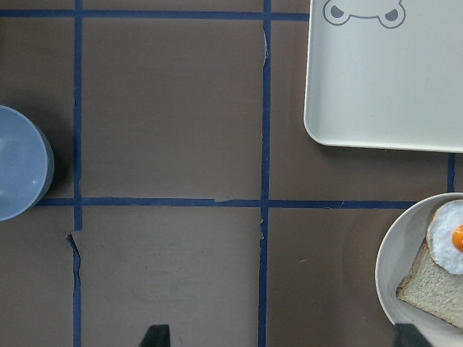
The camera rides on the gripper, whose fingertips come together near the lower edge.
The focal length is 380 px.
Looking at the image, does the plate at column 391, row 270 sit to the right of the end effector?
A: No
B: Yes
B: Yes
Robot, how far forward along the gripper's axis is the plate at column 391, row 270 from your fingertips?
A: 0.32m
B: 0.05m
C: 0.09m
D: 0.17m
A: 0.32m
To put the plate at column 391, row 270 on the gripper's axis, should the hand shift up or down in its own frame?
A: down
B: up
A: down
